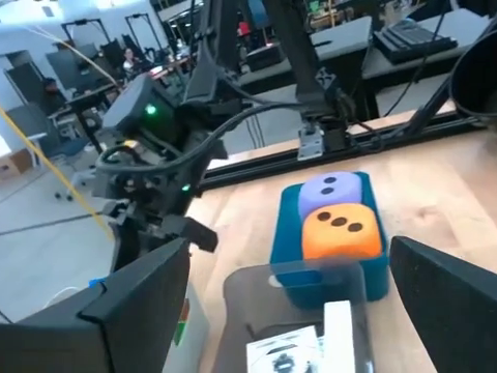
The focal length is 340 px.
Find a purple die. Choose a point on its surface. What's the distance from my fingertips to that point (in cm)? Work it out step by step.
Where the fingertips would meet: at (287, 248), depth ≈ 11.0 cm
Purple die: at (332, 188), depth ≈ 42.7 cm
Ahead = object depth − fingertip depth = 42.7 − 11.0 = 31.7 cm
Right of the fingertips ≈ 8.7 cm
Down from the fingertips ≈ -2.1 cm
Distance = √(ahead² + right² + down²) = √(31.7² + 8.7² + (-2.1)²) = 32.9 cm
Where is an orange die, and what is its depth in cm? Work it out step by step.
Position in the image: (340, 228)
Edges: (302, 231), (378, 231)
Apparent span = 378 − 302 = 76 px
Physical span ≈ 7.9 cm
Depth = focal length × physical span / apparent span = 340 × 7.9 / 76 = 35.3 cm
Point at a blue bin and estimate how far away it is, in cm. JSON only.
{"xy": [287, 247], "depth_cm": 38.2}
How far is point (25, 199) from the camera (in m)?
4.505
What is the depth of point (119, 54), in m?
4.382
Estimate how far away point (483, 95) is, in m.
0.550
